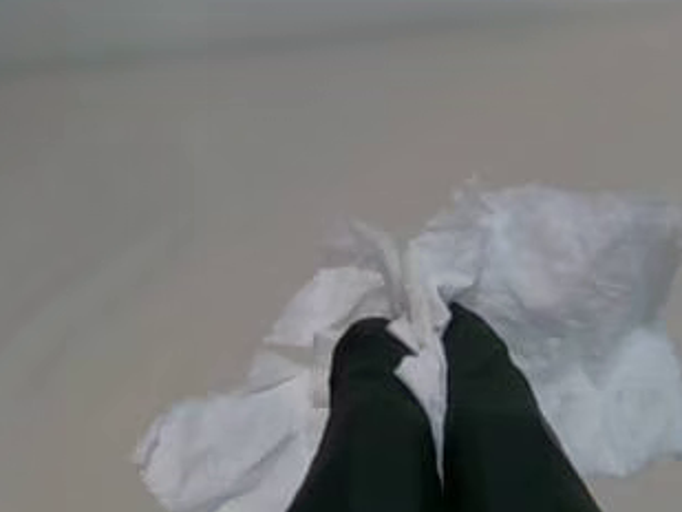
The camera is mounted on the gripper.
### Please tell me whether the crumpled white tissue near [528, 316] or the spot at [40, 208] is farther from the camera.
spot at [40, 208]

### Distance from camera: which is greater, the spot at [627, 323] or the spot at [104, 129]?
spot at [104, 129]

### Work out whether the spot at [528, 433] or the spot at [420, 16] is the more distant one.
spot at [420, 16]

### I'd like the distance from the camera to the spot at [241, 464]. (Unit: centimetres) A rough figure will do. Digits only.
11

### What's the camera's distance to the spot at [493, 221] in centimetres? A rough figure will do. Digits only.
12

